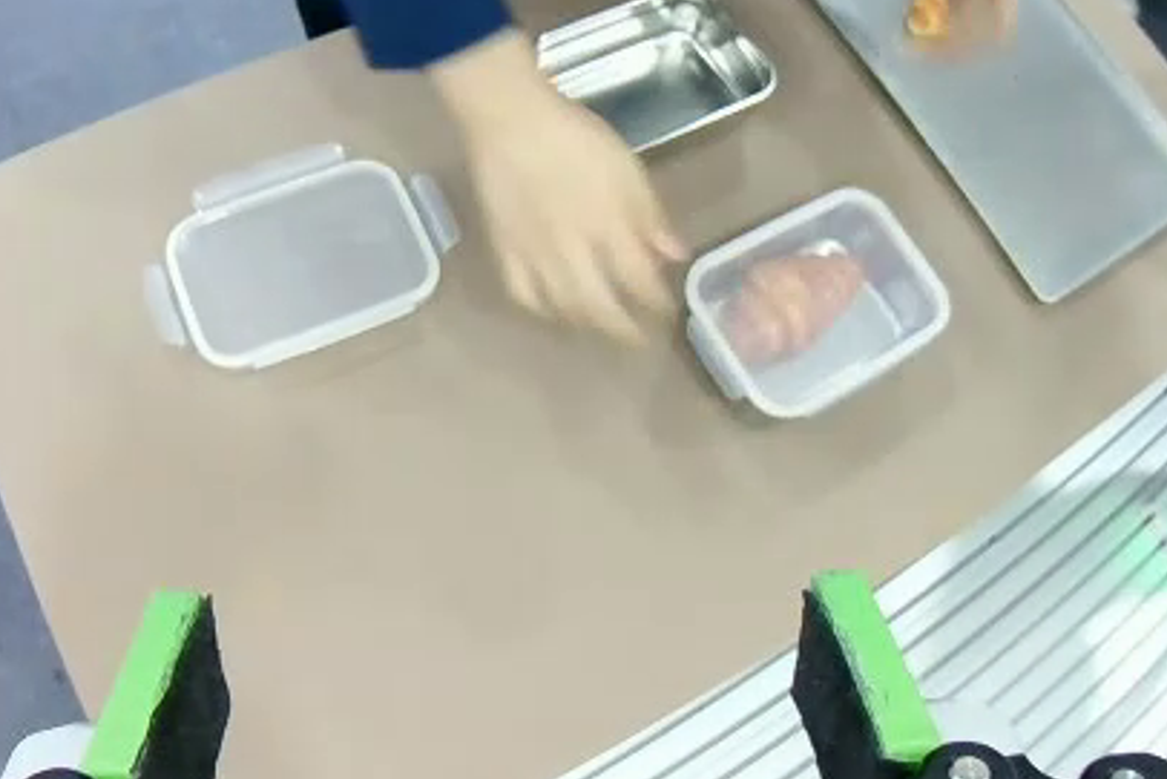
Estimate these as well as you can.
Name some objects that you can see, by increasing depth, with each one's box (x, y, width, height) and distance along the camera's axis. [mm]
1. clear plastic container: [147, 147, 310, 224]; 761 mm
2. clear plastic container: [687, 187, 264, 233]; 776 mm

